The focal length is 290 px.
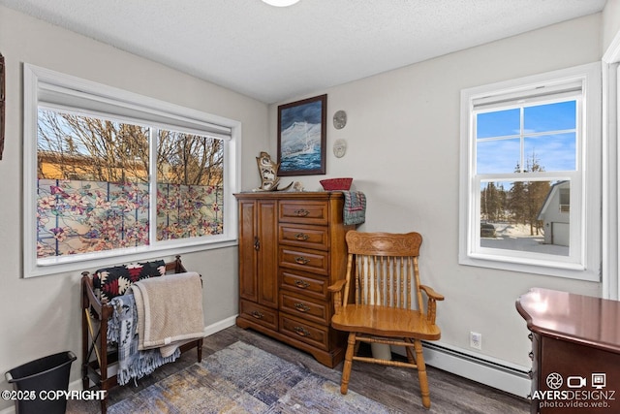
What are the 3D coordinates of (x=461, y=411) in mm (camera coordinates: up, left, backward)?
(-1296, -962, -1842)

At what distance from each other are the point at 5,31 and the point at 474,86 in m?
3.04

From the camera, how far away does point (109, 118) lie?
2.22m

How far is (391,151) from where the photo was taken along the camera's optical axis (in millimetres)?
2535

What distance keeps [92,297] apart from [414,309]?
2.34m

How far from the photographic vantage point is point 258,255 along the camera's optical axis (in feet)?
9.45

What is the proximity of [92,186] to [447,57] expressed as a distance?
290 cm

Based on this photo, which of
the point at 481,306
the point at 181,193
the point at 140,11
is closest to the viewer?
the point at 140,11

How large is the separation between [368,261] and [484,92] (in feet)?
5.09

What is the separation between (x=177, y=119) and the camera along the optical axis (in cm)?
263

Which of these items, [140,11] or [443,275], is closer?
[140,11]

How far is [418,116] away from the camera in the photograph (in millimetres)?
2396

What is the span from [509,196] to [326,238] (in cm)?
140

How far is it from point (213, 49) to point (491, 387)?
3.21 metres

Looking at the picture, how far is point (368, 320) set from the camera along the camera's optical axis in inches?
81.0

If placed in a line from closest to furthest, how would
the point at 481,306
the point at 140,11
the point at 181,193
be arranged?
the point at 140,11
the point at 481,306
the point at 181,193

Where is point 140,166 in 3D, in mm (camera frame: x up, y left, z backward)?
(346, 1439, -2473)

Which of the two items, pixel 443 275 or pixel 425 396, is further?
pixel 443 275

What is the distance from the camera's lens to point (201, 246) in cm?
281

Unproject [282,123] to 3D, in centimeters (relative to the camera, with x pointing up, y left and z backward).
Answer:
(95, 32, -333)

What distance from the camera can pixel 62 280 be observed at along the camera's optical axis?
1.97m

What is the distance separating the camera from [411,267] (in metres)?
2.40
